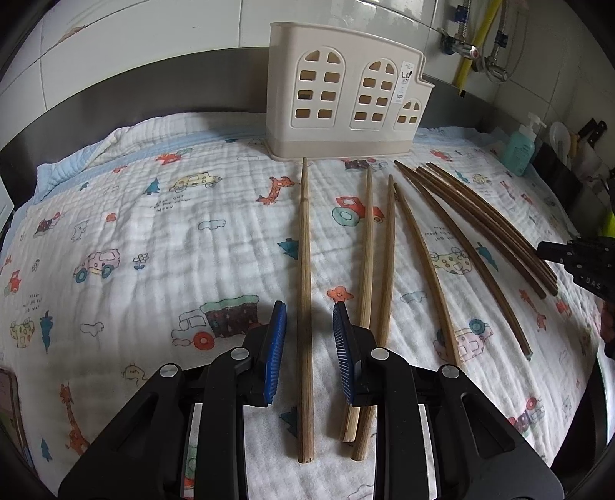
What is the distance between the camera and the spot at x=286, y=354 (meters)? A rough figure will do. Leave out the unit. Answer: 0.11
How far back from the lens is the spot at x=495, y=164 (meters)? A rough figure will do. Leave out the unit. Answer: 0.36
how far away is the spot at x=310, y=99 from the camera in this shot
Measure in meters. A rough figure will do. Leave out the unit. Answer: 0.19
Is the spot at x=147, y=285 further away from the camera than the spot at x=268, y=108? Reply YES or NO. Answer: NO
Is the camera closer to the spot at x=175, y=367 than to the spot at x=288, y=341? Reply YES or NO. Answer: YES
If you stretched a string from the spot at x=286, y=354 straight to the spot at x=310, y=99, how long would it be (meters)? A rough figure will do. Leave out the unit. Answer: 0.21
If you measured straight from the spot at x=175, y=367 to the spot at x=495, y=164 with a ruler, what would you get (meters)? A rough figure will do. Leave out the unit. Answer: 0.57
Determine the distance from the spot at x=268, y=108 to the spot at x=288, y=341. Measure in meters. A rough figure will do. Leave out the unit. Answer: 0.22
